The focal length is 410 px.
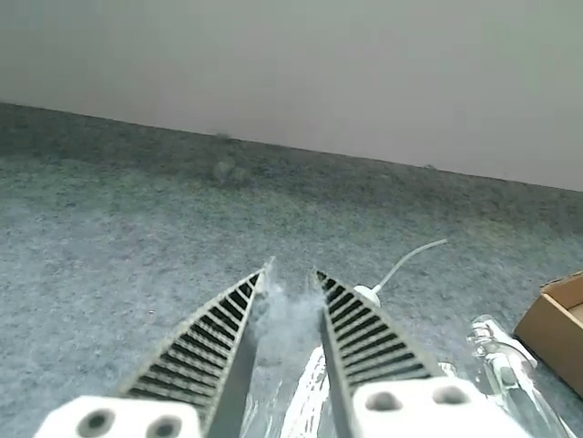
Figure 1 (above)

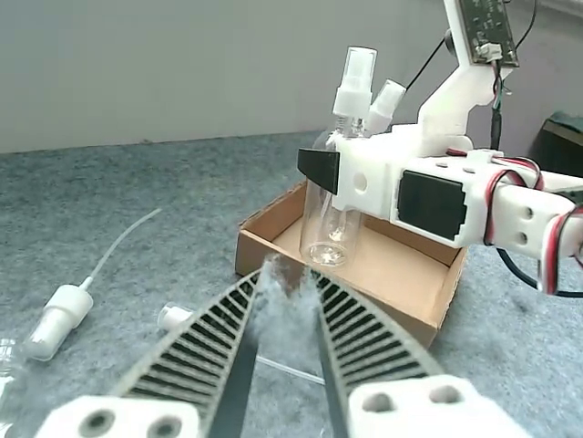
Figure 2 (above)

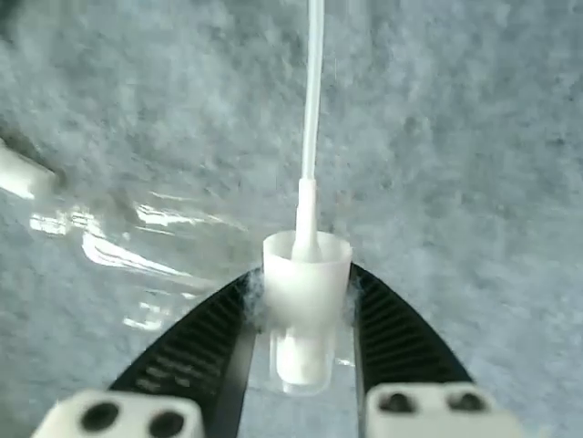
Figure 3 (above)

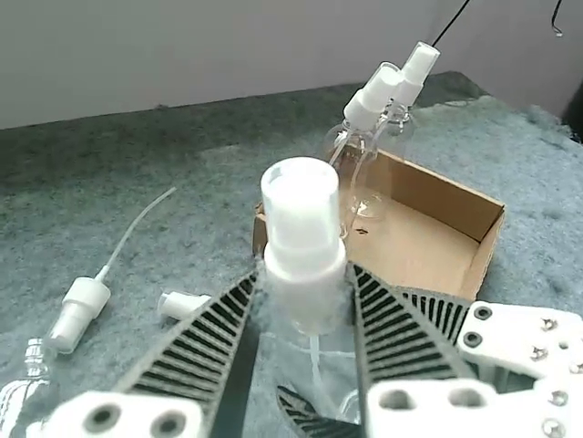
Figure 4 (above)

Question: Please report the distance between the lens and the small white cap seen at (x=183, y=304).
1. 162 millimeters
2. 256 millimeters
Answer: 2

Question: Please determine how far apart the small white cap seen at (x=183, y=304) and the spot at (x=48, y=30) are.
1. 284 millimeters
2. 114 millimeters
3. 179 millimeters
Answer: 1

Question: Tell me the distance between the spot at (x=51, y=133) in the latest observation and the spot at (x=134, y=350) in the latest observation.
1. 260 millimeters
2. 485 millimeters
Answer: 1

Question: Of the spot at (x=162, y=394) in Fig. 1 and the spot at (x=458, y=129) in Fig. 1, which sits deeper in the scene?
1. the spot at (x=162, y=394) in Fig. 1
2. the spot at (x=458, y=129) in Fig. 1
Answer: 2

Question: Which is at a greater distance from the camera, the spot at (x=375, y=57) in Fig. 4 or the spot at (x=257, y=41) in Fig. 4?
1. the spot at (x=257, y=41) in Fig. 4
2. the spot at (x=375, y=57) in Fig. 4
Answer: 2

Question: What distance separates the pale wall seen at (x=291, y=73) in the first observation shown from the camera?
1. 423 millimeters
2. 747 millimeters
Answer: 1

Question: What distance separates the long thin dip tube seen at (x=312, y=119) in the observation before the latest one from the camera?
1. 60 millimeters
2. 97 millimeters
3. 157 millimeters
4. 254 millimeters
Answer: 3

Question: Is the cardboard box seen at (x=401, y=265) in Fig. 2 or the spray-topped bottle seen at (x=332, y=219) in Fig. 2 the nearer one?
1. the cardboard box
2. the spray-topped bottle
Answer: 2

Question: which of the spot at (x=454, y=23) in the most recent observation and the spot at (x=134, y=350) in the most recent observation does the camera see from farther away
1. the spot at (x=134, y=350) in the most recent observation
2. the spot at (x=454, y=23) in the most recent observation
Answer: 2

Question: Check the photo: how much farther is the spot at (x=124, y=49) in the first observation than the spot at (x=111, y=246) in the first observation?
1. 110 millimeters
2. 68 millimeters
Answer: 1

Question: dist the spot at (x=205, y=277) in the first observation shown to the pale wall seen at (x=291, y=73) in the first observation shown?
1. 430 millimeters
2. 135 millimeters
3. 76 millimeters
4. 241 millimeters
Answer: 4

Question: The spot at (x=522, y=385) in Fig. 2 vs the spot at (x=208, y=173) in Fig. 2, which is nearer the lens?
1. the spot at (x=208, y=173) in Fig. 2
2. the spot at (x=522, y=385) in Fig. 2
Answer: 2

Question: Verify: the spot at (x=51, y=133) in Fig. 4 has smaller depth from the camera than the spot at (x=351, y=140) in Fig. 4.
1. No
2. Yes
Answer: 1

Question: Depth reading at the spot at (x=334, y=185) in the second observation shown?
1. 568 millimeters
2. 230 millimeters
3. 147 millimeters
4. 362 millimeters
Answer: 2

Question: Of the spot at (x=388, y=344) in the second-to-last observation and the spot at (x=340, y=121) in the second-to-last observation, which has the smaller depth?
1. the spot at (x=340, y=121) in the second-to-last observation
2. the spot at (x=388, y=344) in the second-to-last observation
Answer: 2

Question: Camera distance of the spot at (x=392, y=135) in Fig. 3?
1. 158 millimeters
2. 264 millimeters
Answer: 1

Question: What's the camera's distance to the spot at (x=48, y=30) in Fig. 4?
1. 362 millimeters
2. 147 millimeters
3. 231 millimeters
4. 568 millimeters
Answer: 1

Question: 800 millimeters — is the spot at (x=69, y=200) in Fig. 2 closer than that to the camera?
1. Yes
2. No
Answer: 1

